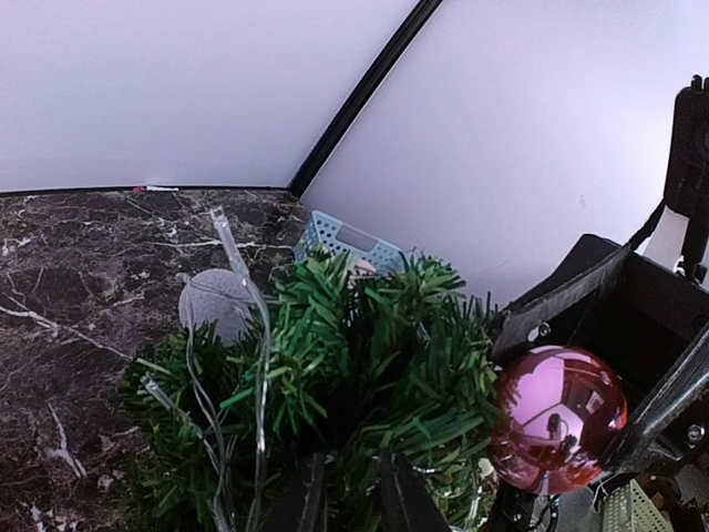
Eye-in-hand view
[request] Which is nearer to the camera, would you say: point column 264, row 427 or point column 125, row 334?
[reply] point column 264, row 427
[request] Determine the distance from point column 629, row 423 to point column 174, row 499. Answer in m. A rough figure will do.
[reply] 0.14
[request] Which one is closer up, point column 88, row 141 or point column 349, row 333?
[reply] point column 349, row 333
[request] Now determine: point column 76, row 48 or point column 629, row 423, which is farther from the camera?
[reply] point column 76, row 48
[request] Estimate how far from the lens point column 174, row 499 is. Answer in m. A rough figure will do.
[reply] 0.11
